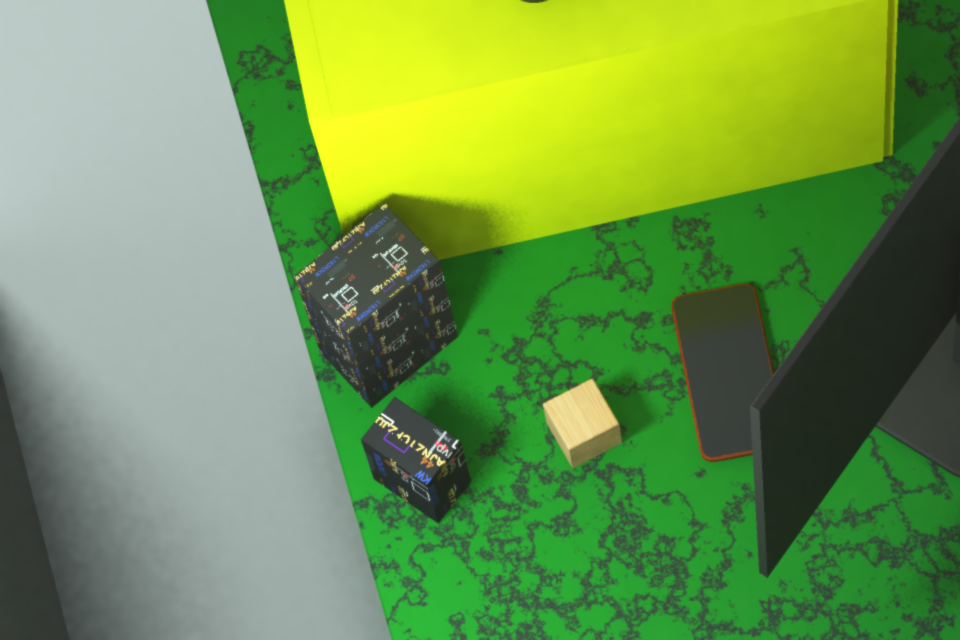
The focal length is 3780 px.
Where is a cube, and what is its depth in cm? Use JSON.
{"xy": [582, 423], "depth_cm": 310.7}
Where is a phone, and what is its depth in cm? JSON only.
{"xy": [722, 365], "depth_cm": 315.7}
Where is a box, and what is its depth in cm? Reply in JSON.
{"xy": [377, 304], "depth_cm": 303.2}
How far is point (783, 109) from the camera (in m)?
3.090
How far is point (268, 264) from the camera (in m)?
3.968
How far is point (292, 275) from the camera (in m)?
3.231
